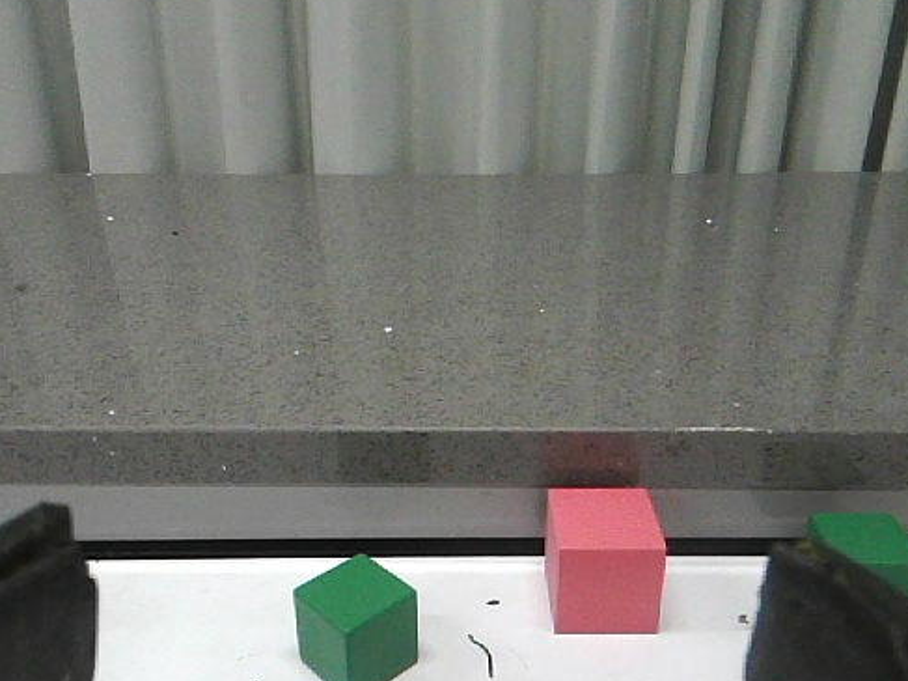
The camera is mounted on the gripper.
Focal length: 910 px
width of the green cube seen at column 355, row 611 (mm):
72
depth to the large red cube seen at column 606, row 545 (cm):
49.9
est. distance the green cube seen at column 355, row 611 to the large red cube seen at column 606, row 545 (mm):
140
